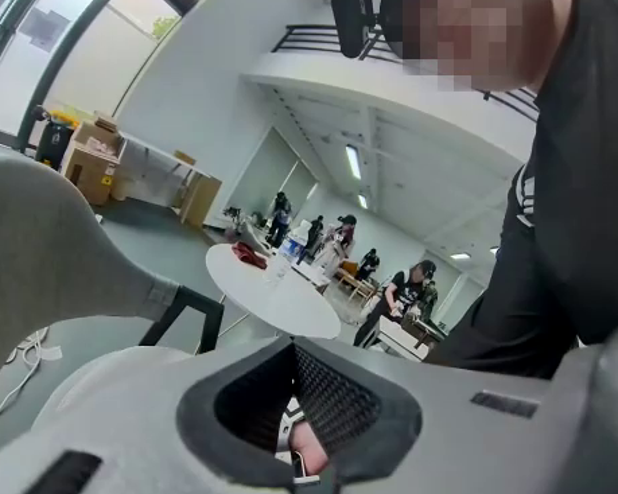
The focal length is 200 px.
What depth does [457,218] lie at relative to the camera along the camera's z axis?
341.0 cm

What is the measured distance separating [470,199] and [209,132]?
13.611 feet

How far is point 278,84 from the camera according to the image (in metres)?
2.258

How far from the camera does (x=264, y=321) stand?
1.313 ft

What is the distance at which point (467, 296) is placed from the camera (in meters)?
4.695

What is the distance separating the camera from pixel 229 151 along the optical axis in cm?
304.9

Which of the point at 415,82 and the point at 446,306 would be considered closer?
the point at 415,82

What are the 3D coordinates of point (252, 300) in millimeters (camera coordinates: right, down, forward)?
(-127, 124, 443)

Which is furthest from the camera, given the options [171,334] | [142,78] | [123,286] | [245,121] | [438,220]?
[438,220]

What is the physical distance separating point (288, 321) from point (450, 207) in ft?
13.619

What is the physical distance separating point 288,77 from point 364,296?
4664mm

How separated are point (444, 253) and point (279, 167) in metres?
4.684

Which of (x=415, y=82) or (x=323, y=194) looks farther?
(x=323, y=194)

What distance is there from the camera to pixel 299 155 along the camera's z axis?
4704mm

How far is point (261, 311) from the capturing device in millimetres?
426

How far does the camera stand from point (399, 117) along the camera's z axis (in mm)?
2099

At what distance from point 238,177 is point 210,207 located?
2.601 feet

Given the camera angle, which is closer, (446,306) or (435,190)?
(435,190)

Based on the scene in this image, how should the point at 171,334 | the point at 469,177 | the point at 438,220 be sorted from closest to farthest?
the point at 171,334, the point at 469,177, the point at 438,220

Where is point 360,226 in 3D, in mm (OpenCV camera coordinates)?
(1329, -518, 5210)

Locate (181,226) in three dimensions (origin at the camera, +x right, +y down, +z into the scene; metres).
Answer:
(-1.633, -0.253, 2.303)

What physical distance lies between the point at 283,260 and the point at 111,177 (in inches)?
76.55

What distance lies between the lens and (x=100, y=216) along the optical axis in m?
1.194
